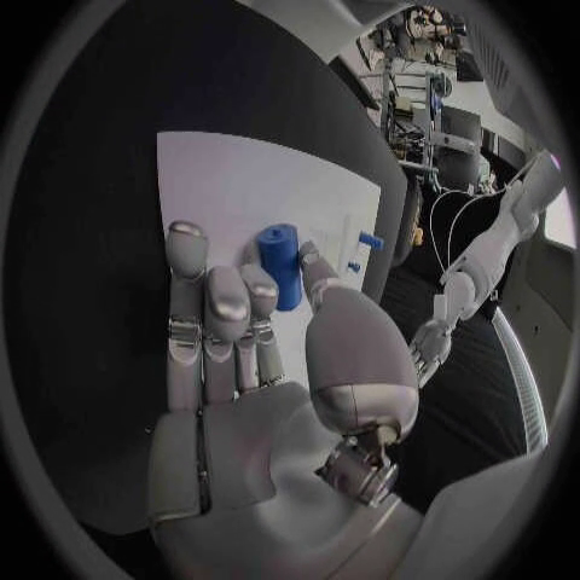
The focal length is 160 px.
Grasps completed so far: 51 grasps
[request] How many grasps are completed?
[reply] So far, 51 grasps have been completed.
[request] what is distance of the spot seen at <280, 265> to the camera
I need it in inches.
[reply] 5.3 inches
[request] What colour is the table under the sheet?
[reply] The table is black.
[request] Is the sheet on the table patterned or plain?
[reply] The sheet on the table is plain.
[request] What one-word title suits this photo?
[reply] Robotics
